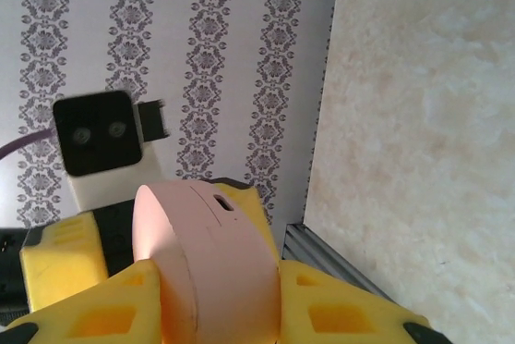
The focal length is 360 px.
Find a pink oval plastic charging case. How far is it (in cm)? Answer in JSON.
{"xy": [221, 298], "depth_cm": 7.8}
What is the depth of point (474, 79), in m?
0.351
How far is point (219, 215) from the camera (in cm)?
9.2
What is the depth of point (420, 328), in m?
0.061
